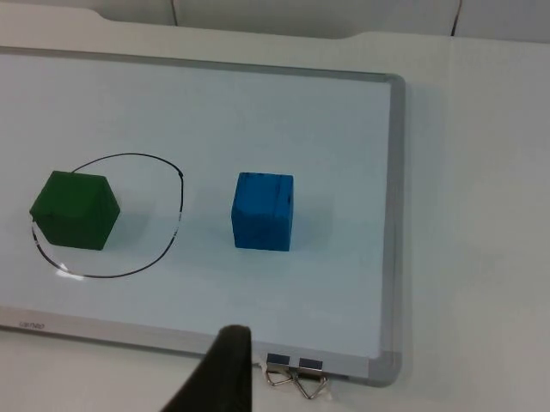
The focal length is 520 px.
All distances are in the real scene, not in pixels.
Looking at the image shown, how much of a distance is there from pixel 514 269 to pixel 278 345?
21.6 cm

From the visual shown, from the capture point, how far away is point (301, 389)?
1.276 ft

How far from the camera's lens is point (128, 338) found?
0.418m

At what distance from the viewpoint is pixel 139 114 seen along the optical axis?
0.599 metres

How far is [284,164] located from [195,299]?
17.8 cm

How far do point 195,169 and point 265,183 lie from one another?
117 mm

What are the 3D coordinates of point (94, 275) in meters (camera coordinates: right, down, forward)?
(-0.156, 0.048, 0.456)

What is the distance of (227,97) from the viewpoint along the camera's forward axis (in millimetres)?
616

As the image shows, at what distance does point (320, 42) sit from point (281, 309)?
0.412 metres

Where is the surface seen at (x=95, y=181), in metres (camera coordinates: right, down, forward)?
(-0.155, -0.034, 0.458)

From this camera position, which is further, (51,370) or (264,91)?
(264,91)

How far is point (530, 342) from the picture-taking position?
1.346 ft

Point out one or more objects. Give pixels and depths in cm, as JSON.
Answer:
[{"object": "metal binder clip", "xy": [296, 372], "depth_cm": 39.5}]

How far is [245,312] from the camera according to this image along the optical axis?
1.406 feet

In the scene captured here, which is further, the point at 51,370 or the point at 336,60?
the point at 336,60

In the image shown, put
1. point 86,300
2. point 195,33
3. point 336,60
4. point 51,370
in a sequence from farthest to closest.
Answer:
point 195,33
point 336,60
point 86,300
point 51,370

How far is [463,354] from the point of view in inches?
15.95

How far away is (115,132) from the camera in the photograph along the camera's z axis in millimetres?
580
